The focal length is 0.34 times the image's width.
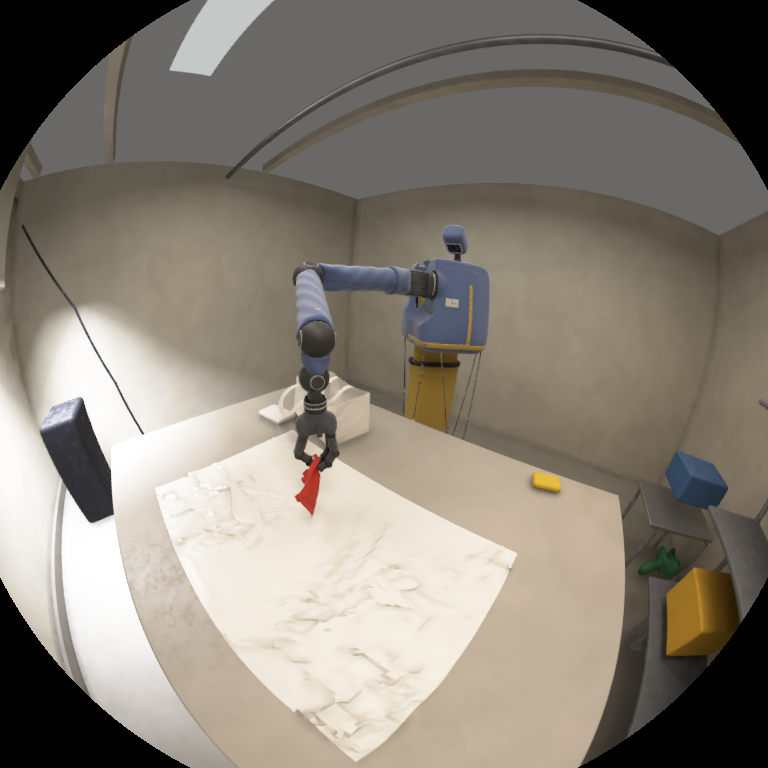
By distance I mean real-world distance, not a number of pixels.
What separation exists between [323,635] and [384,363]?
3.31 metres

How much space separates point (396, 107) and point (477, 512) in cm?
216.4

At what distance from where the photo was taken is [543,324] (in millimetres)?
2192

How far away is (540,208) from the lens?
1.83 meters

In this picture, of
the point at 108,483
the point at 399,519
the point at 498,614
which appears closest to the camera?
the point at 498,614

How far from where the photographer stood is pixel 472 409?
114.87 inches

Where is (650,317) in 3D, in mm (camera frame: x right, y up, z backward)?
(2499, 624, -1444)

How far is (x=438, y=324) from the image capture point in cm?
123.1

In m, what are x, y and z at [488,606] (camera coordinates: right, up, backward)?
(0.255, -0.543, -0.431)

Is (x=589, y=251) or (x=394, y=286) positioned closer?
(x=394, y=286)

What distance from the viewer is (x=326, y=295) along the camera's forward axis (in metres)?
3.27

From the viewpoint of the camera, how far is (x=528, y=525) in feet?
2.22

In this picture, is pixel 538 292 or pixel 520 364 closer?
pixel 538 292

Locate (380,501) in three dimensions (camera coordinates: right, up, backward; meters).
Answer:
(-0.012, -0.387, -0.794)

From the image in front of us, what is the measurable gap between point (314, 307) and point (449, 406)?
128.7cm

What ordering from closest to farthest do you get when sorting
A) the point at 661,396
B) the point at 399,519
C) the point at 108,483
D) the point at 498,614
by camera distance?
the point at 498,614 < the point at 399,519 < the point at 108,483 < the point at 661,396

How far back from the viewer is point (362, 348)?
374.0 centimetres

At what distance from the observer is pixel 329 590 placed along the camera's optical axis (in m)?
0.48

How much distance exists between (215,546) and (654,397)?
3327mm

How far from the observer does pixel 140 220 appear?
3.940 feet

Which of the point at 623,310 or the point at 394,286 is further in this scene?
the point at 623,310

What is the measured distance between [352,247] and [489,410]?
2.86m

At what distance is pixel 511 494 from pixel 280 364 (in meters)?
2.87
